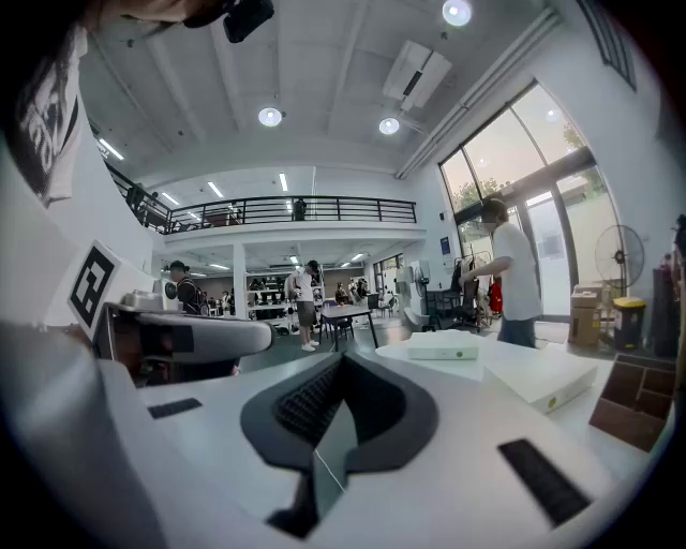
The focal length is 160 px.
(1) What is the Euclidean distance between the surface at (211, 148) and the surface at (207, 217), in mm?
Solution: ~2192 mm
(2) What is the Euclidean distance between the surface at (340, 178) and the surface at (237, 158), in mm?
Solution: ~3111 mm
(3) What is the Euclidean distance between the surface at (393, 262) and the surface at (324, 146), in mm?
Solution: ~4792 mm
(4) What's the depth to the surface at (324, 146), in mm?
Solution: ~4138 mm
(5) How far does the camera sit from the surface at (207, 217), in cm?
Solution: ~346.5 cm
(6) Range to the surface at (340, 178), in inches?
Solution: ~175.7 in
